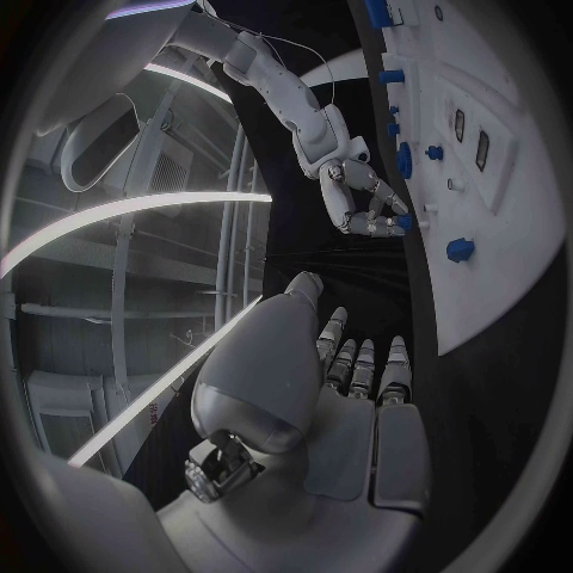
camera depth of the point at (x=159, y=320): 1.87 m
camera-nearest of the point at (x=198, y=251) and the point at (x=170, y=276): The point at (x=170, y=276)
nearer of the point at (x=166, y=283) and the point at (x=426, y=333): The point at (x=426, y=333)
